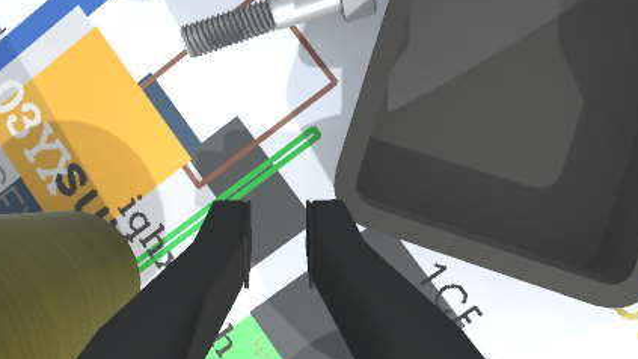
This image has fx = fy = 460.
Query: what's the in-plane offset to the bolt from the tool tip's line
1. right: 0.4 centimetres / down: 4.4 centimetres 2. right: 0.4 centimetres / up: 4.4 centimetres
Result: 2.
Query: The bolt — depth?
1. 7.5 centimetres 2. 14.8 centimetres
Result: 2.
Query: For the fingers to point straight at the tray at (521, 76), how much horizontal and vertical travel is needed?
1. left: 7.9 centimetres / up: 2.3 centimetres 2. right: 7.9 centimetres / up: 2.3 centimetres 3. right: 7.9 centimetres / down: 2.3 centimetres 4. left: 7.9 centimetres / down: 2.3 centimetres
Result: 2.
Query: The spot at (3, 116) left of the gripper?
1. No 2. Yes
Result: 2.
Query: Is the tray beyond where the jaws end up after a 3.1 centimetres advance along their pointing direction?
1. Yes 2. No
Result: 1.
